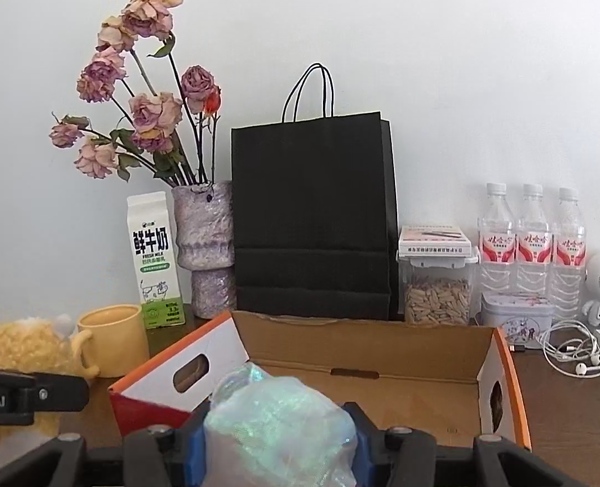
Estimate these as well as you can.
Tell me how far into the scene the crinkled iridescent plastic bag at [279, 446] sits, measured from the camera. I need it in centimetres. 10.2 centimetres
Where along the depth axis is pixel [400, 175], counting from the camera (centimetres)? 67.1 centimetres
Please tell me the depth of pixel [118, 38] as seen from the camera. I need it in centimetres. 56.9 centimetres
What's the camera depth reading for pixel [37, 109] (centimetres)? 95.9 centimetres
